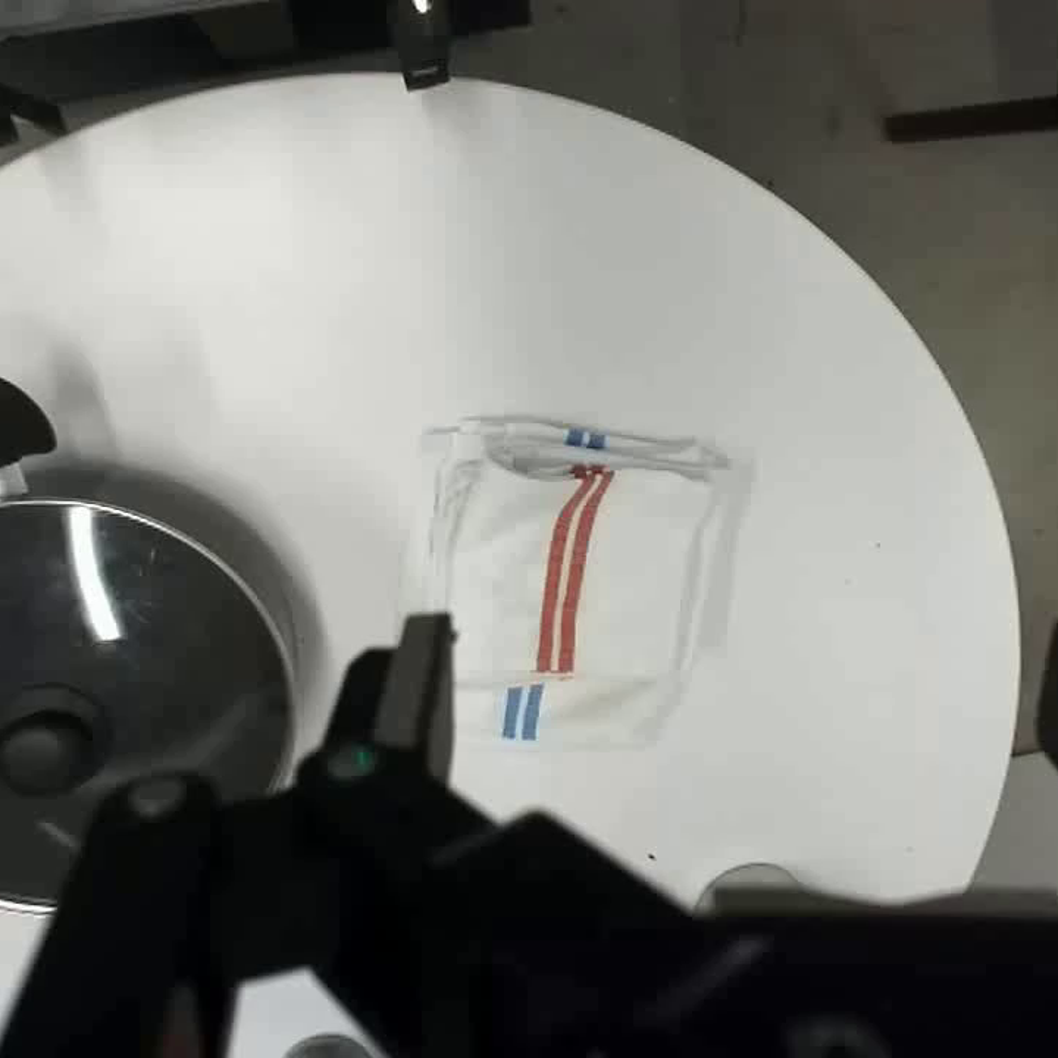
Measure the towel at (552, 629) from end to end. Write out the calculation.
Real span ≈ 21.0 cm
Edge pixels: (538, 742), (579, 426)
Apparent span = √((579 − 538)² + (742 − 426)²) = 319 px
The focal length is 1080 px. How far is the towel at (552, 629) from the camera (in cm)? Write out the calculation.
Depth = focal length × real span / apparent span = 1080 × 21.0 / 319 = 71.1 cm
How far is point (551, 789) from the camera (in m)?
0.752
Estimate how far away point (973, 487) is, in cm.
72.7
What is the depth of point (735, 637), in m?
0.735
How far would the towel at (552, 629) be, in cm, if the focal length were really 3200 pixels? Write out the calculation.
Depth = focal length × real span / apparent span = 3200 × 21.0 / 319 = 210.7 cm
